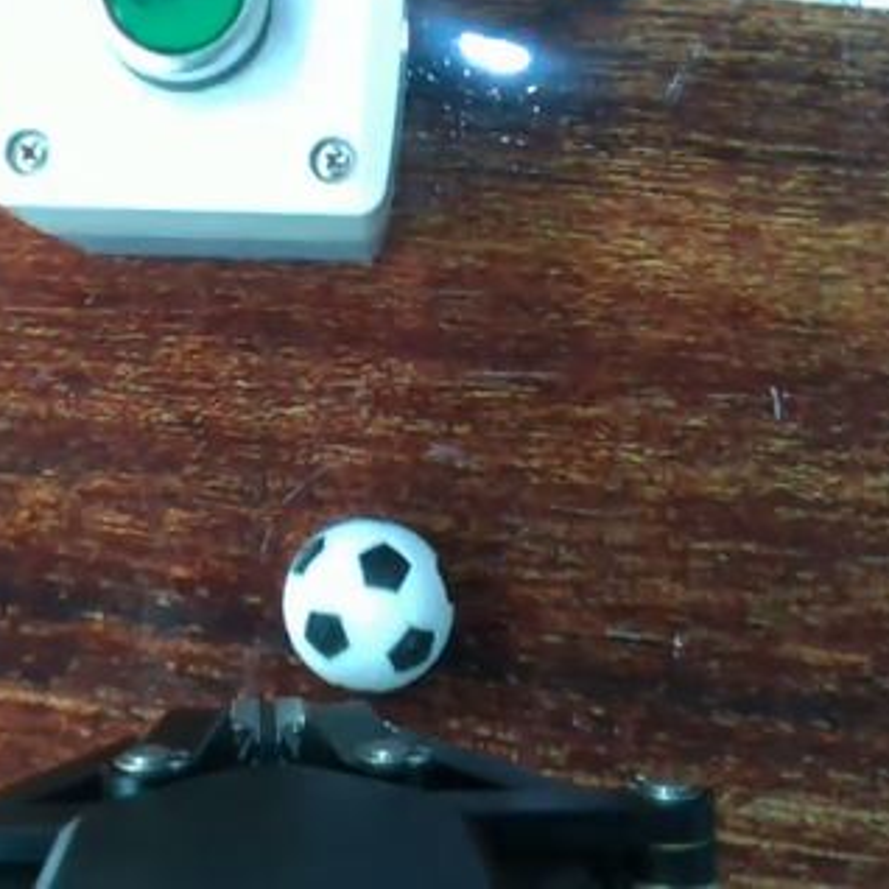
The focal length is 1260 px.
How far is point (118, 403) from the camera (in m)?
0.291
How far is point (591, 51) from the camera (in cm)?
28.5
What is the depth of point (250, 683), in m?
0.288
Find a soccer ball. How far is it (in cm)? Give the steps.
Pixel: (367, 599)
Edges: (338, 524), (393, 689)
Apparent span = √((393 − 338)² + (689 − 524)²) = 174 px
True span ≈ 3.5 cm
Depth = focal length × true span ÷ apparent span = 1260 × 3.5 ÷ 174 = 25.3 cm
